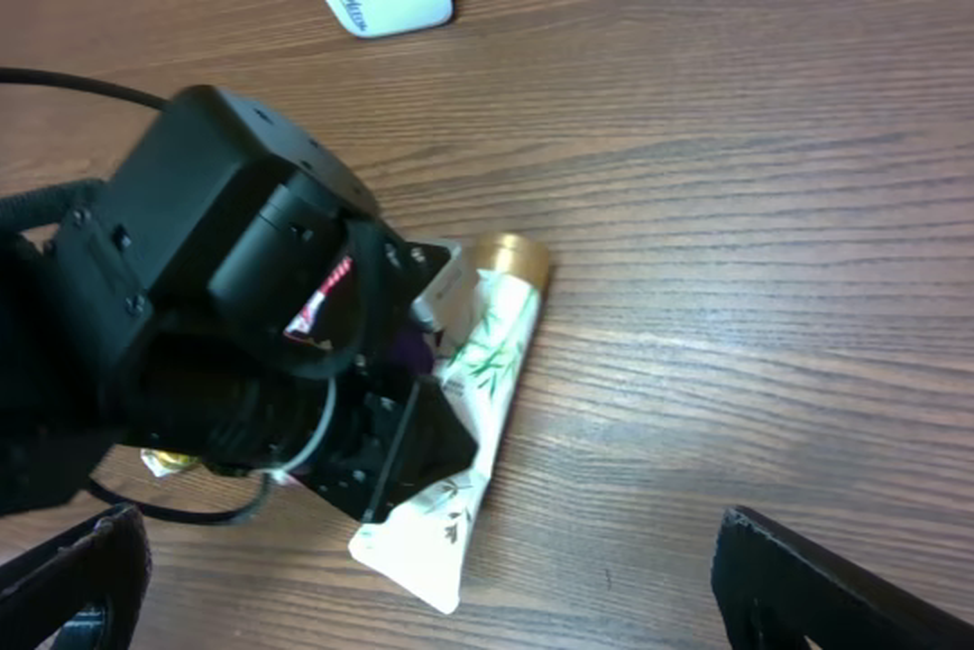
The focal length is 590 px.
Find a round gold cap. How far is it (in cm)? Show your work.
Pixel: (507, 253)
Endpoints: (474, 242), (547, 269)
Apparent size = √((547 − 474)² + (269 − 242)²) = 78 px
Actual size ≈ 4.7 cm
Distance from the camera = focal length × actual size / apparent size = 590 × 4.7 / 78 = 35.6 cm
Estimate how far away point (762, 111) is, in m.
0.336
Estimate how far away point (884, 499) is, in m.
0.291
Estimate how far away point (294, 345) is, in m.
0.206
